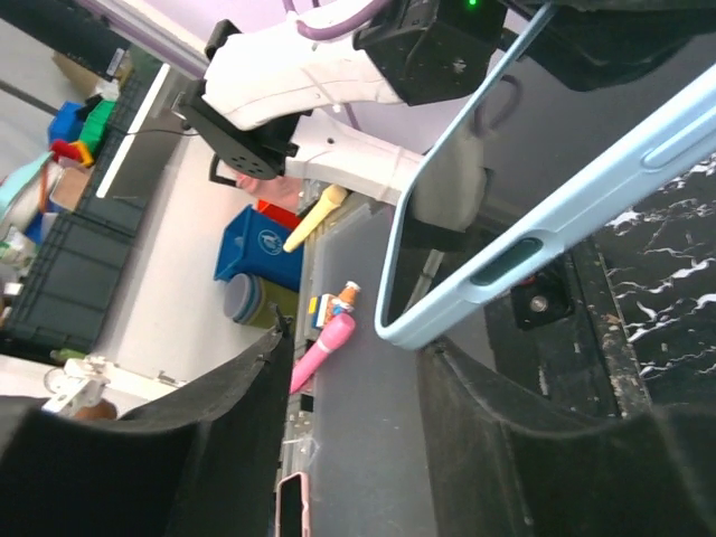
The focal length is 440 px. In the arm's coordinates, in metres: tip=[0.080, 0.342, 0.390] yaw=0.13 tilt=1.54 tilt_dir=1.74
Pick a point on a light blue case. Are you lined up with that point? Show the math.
Light blue case: at (675, 139)
Spot straight below the gripper: (710, 490)
Gap right in the picture ~ 0.100 m (measured parallel to the ground, though from here the point appears left of the landing spot)
Gap up in the picture ~ -0.020 m (measured parallel to the ground, though from here the point appears above the landing spot)
Picture right, in the arm's axes = (cos(yaw), sin(yaw)) = (cos(0.13), sin(0.13)) = (0.992, 0.130)
Picture up, in the arm's axes = (-sin(yaw), cos(yaw)) = (-0.130, 0.992)
Move = gap right * picture right + gap up * picture up = 0.100 * (0.992, 0.130) + (-0.020) * (-0.130, 0.992) = (0.102, -0.007) m
New position = tip + move = (0.080, 0.342) + (0.102, -0.007) = (0.182, 0.335) m
Distance to move = sqrt(0.102**2 + (-0.007)**2) = 0.102 m
Lined up (within 0.02 m)? 0.102 >= 0.02, so no
